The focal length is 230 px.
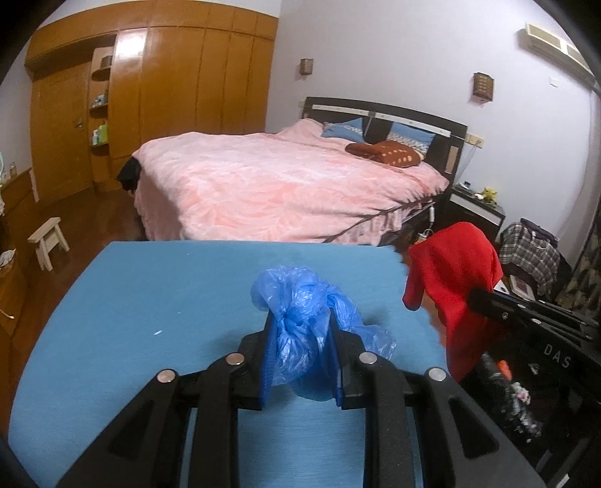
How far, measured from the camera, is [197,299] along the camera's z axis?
0.940 feet

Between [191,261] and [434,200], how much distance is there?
166.9 centimetres

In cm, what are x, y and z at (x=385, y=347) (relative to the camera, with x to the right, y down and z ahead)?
(4.7, 5.1, 11.5)

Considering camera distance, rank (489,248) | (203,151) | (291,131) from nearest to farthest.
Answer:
(489,248) → (203,151) → (291,131)

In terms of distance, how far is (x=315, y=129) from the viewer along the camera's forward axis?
211.5 centimetres

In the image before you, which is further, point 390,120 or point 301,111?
point 301,111

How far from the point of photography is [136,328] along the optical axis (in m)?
0.227

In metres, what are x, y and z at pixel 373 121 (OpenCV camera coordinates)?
(0.741, -1.356, 1.951)

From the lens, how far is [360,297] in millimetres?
328

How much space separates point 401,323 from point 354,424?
163 millimetres

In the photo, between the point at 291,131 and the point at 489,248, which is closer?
the point at 489,248

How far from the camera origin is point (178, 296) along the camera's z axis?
0.285 m

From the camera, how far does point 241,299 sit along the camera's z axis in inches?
11.74

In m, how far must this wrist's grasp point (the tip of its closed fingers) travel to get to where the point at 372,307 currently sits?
0.212

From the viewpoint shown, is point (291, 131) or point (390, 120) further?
point (291, 131)

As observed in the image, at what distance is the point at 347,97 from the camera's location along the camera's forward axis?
209.8cm

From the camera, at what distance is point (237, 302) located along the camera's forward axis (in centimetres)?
29.4

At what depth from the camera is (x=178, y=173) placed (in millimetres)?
580

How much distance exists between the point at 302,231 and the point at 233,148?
0.889 meters

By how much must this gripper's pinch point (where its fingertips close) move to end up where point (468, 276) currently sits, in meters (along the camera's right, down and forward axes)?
(0.127, -0.019, 0.010)

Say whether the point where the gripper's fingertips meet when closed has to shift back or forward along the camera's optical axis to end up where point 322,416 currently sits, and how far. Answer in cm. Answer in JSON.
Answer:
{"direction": "forward", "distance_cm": 5.0}

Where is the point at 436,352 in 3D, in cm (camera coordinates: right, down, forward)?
(18.5, 13.0, 25.3)

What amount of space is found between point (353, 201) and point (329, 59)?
2502mm

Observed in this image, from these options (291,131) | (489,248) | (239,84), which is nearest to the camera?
(489,248)

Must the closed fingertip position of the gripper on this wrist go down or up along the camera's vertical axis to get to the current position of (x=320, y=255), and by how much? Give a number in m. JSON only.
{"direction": "up", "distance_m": 0.035}

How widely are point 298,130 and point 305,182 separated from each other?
70.74 inches

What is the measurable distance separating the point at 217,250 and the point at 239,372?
0.342 m
